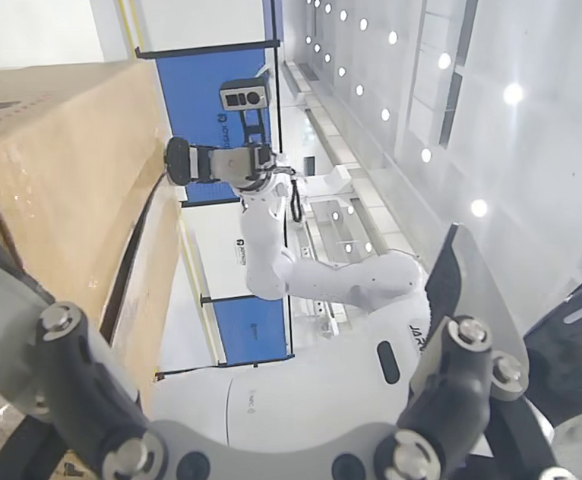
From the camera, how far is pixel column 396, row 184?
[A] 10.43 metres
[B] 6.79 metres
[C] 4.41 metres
B
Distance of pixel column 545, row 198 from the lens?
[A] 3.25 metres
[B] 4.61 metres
B
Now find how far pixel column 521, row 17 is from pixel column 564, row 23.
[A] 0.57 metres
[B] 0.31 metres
A
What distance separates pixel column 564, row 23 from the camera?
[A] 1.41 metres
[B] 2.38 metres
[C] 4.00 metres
C
